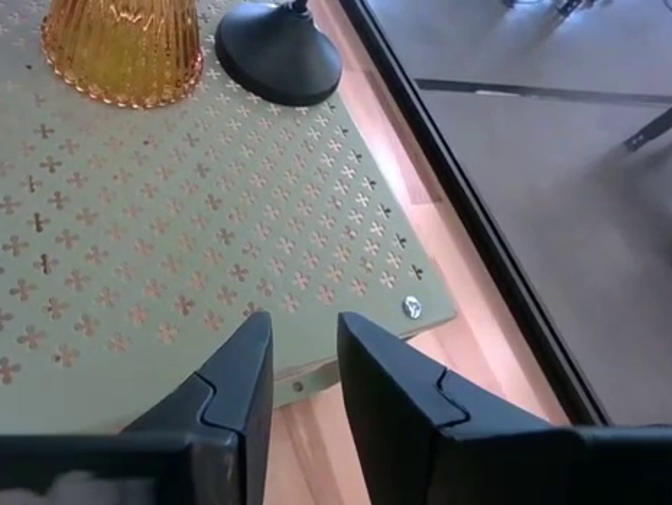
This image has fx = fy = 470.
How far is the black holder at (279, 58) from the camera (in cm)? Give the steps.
Real size ≈ 4.9 cm
Edge pixels: (237, 82), (317, 29)
Size in pixels = √((317 − 237)² + (82 − 29)²) = 96 px
Distance = focal length × real size ÷ size in pixels = 470 × 4.9 ÷ 96 = 24.0 cm
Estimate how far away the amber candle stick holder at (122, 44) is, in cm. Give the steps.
Real size ≈ 6.5 cm
Edge pixels: (45, 54), (201, 54)
Size in pixels = 201 − 45 = 156 px
Distance = focal length × real size ÷ size in pixels = 470 × 6.5 ÷ 156 = 19.6 cm
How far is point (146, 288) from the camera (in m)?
0.16
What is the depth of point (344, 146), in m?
0.23
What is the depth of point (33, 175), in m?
0.17
